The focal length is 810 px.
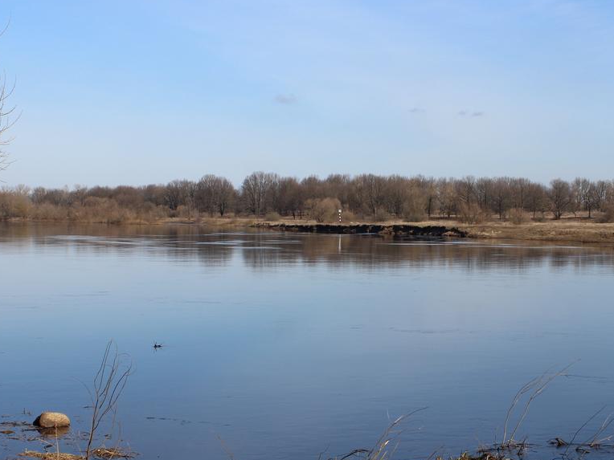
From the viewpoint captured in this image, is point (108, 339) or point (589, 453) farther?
point (108, 339)

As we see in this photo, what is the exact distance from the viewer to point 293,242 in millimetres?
52825

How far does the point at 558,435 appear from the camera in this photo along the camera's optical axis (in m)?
9.15

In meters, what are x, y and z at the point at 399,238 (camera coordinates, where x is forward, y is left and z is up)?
(61.91, -7.13, -0.62)

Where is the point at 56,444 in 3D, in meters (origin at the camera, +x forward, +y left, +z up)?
(8.62, 2.61, -2.25)

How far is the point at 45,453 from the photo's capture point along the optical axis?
8.46 m

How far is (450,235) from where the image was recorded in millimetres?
63339

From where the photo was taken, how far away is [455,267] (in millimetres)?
31643

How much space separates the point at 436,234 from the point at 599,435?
185ft

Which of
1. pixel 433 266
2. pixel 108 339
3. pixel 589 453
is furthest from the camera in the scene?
pixel 433 266

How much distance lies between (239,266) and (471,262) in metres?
10.0

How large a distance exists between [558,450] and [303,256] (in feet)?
99.7

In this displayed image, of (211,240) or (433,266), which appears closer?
(433,266)

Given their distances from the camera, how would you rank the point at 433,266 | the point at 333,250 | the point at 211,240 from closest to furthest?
the point at 433,266
the point at 333,250
the point at 211,240

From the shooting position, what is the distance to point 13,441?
29.7 ft

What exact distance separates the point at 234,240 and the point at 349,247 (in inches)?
413

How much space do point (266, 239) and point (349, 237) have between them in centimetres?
921

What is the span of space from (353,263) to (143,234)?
33001 mm

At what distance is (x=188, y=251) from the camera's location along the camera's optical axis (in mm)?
41329

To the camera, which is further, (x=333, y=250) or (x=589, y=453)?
(x=333, y=250)

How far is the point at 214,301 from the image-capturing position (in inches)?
835

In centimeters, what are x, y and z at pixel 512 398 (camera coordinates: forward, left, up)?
(1082, -282, -232)

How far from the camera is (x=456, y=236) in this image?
6240 cm
